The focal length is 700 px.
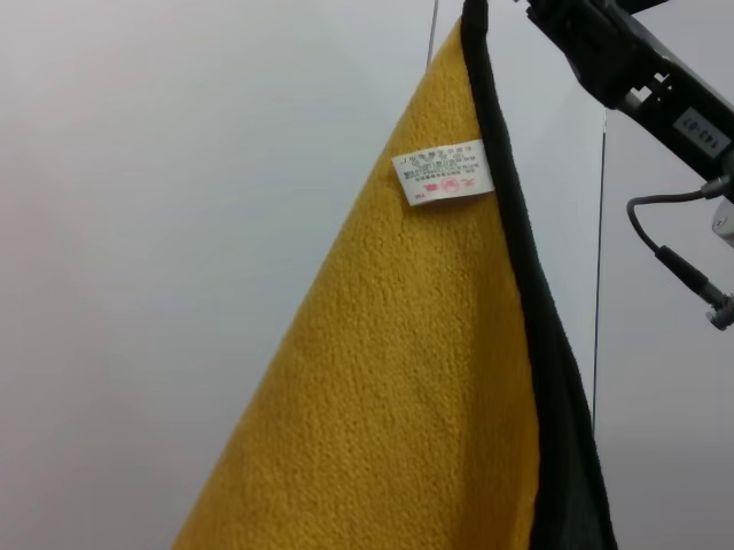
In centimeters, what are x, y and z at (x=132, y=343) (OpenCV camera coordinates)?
(-15.0, 4.3, 46.5)

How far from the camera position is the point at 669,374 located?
0.802 meters

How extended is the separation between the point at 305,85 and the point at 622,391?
1.706ft

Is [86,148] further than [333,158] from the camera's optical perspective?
No

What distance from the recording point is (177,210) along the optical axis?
1.626 ft

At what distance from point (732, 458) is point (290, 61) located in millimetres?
599

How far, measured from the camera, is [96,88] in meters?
0.466

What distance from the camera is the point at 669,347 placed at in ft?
2.663

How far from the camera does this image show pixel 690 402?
0.778m

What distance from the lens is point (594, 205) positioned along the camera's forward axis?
91.0cm

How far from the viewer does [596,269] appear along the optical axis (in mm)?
895

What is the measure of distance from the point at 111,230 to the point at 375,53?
1.028 ft

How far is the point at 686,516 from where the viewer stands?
0.745m

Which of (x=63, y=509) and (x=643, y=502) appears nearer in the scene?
(x=63, y=509)

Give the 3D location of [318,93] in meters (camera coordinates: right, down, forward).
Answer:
(-0.035, -0.158, 0.596)

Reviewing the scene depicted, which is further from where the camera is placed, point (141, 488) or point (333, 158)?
point (333, 158)

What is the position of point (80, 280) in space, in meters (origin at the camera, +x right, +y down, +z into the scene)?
(-0.176, 0.001, 0.446)

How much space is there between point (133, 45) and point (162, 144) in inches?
2.75

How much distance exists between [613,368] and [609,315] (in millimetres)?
67

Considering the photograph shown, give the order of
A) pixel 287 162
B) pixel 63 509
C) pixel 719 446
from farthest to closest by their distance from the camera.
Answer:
1. pixel 719 446
2. pixel 287 162
3. pixel 63 509

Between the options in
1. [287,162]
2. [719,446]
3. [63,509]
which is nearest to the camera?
[63,509]

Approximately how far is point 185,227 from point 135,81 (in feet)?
0.343

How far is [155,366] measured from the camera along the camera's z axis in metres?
0.474
